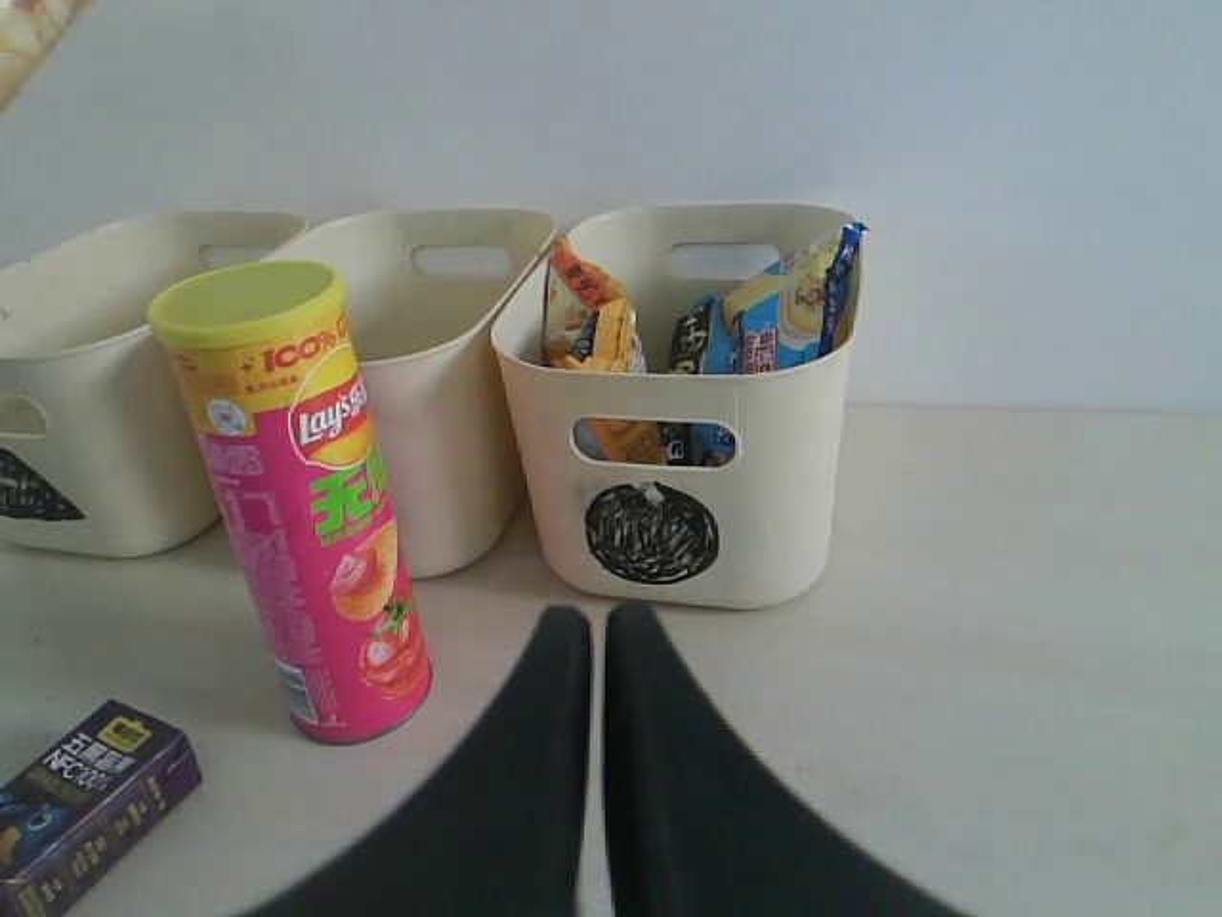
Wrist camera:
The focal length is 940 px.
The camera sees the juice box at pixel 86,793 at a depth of 385 mm.
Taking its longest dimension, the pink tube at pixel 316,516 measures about 218 mm.
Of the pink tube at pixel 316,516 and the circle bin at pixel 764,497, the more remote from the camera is the circle bin.
